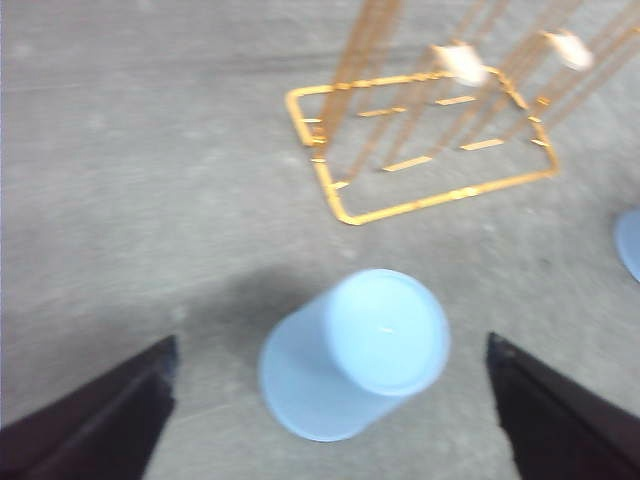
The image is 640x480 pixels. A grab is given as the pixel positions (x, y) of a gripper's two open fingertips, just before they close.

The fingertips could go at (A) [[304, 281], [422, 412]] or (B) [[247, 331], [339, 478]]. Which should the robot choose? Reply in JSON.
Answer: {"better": "A", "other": "misses"}

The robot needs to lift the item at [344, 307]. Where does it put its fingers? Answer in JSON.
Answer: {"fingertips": [[306, 284], [399, 427]]}

